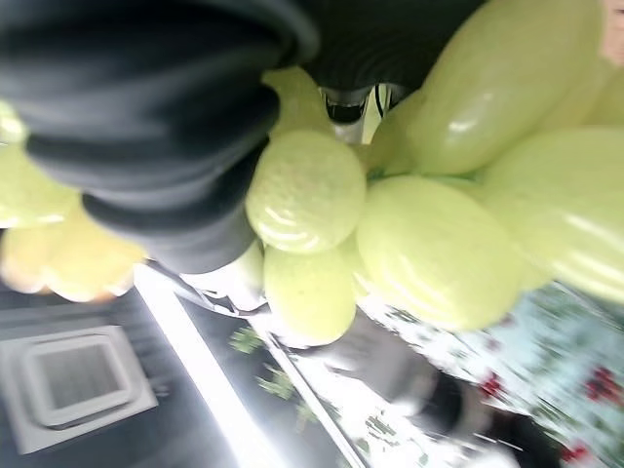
From where this photo was taken, how far away is pixel [82, 251]? No need to be exact. Write numbers in words.
Answer:
Four inches
Nearer to camera: pixel [72, 195], or pixel [389, 216]?
Answer:
Pixel [389, 216]
What is the Euclidean distance between pixel [82, 251] and pixel [478, 188]? No need to be exact. Write numbers in words.
Answer:
Five inches
What is the distance between the camera and pixel [478, 188]? No need to be exact. Write numbers in words.
Answer:
Three inches
